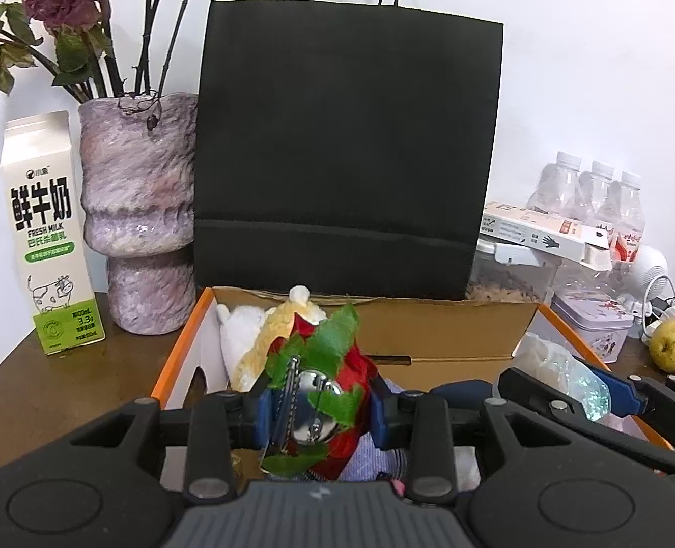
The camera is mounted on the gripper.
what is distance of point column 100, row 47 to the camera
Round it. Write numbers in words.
Twenty-four centimetres.
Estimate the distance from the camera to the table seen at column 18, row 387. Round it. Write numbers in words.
Twenty-five centimetres.
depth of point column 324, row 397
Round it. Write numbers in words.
Twelve centimetres.
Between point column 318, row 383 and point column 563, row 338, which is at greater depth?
Point column 563, row 338.
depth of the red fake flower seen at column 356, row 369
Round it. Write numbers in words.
Thirteen centimetres.
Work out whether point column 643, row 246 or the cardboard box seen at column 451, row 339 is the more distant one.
Point column 643, row 246.
